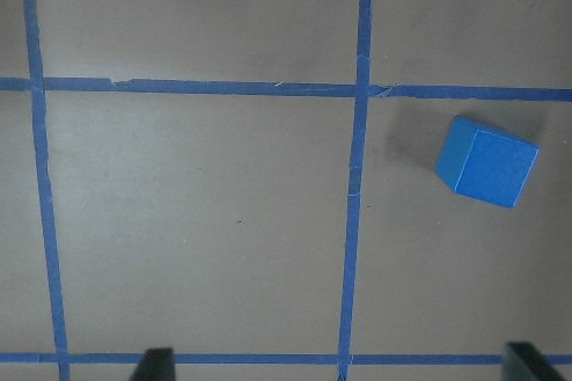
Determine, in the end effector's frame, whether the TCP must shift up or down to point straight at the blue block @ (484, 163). Up
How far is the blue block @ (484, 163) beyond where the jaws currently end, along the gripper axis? 22.4 centimeters
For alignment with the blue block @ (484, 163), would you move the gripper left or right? Right
